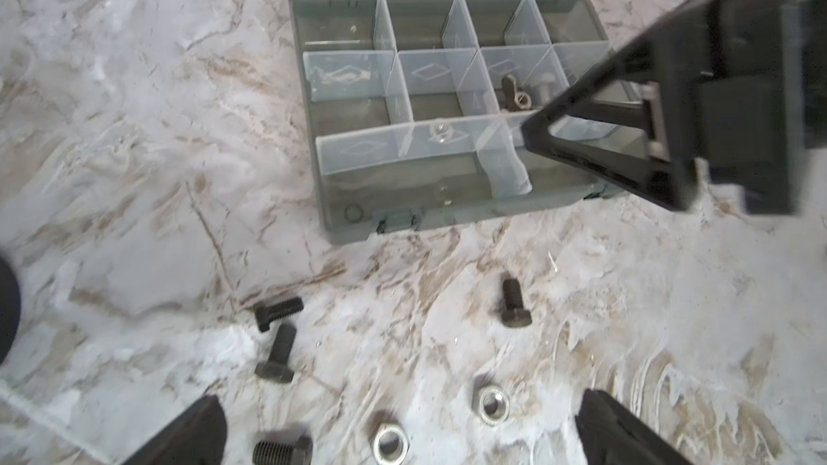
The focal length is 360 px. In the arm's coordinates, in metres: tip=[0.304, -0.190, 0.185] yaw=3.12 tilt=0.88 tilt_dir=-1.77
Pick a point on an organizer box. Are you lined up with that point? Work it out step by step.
Organizer box: at (370, 229)
Spot straight below the gripper: (354, 385)
Offset right in the picture ≈ 0.003 m
Offset up in the picture ≈ 0.091 m
Picture right, in the arm's axes = (cos(yaw), sin(yaw)) = (cos(3.12), sin(3.12)) = (-1.000, 0.022)
Picture up, in the arm's axes = (-sin(yaw), cos(yaw)) = (-0.022, -1.000)
Move = offset right × picture right + offset up × picture up = 0.003 × (-1.000, 0.022) + 0.091 × (-0.022, -1.000) = (-0.005, -0.091) m
Goal = tip + move = (0.304, -0.190) + (-0.005, -0.091) = (0.299, -0.281) m
Length of the move = √((-0.005)² + (-0.091)²) = 0.091 m
Lined up (within 0.02 m)? 0.091 ≥ 0.02, so no
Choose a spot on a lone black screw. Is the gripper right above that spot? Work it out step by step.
Lone black screw: at (514, 301)
Spot straight below the gripper: (354, 385)
Offset right in the picture ≈ 0.122 m
Offset up in the picture ≈ 0.055 m
Picture right, in the arm's axes = (cos(yaw), sin(yaw)) = (cos(3.12), sin(3.12)) = (-1.000, 0.022)
Picture up, in the arm's axes = (-sin(yaw), cos(yaw)) = (-0.022, -1.000)
Move = offset right × picture right + offset up × picture up = 0.122 × (-1.000, 0.022) + 0.055 × (-0.022, -1.000) = (-0.123, -0.052) m
Goal = tip + move = (0.304, -0.190) + (-0.123, -0.052) = (0.181, -0.242) m
Length of the move = √((-0.123)² + (-0.052)²) = 0.134 m
Lined up (within 0.02 m)? 0.134 ≥ 0.02, so no
